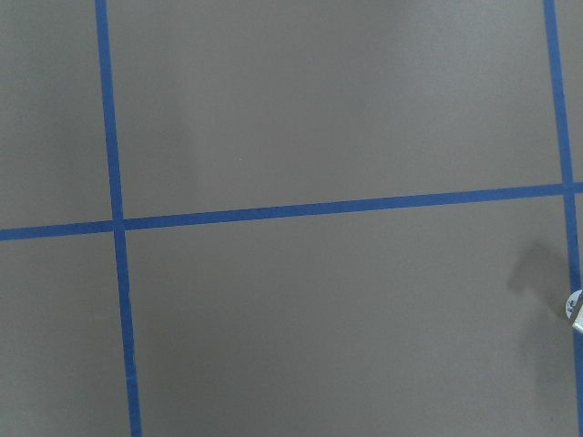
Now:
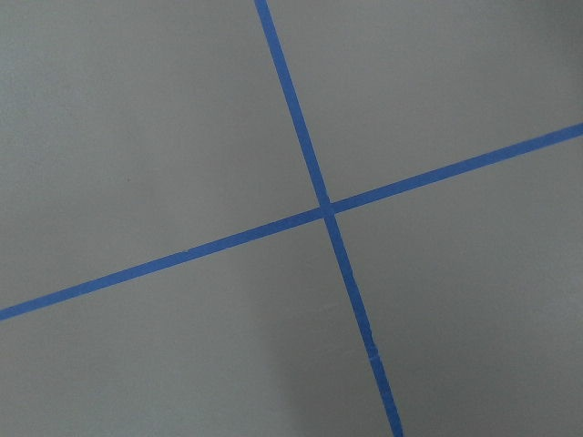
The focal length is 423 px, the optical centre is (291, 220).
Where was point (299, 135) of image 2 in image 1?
[108, 146]
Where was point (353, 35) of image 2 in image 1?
[181, 65]
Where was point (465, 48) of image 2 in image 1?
[279, 105]
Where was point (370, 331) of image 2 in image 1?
[133, 351]
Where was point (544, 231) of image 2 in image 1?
[314, 292]
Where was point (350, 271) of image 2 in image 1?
[127, 289]
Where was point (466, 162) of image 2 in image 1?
[258, 211]
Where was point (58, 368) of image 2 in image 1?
out of view
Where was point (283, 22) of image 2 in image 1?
[118, 36]
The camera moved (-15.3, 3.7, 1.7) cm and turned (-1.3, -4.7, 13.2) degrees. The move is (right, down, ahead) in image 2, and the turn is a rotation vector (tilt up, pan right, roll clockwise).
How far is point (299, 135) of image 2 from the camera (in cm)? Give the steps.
Match in image 1: (108, 146)
Lens distortion: small
With the camera's turn undone = (108, 146) rotated by (1.3, 4.7, -13.2) degrees = (135, 177)
Disparity in x = 135 - 299 = -164 px
Pixels from centre = 135 - 291 = -156 px
Depth = (focal length * move right - pixels from centre * move ahead) / disparity = (423 * (-15.3) - (-156) * 1.7) / (-164) = (-6471.9 - (-265.2)) / (-164) = -6206.7 / (-164) = 37.8 cm
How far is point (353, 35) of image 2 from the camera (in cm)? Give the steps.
Match in image 1: (181, 65)
Lens distortion: small
With the camera's turn undone = (181, 65) rotated by (1.3, 4.7, -13.2) degrees = (183, 82)
Disparity in x = 183 - 353 = -170 px
Pixels from centre = 183 - 291 = -108 px
Depth = (focal length * move right - pixels from centre * move ahead) / disparity = (423 * (-15.3) - (-108) * 1.7) / (-170) = (-6471.9 - (-183.6)) / (-170) = -6288.3 / (-170) = 37.0 cm
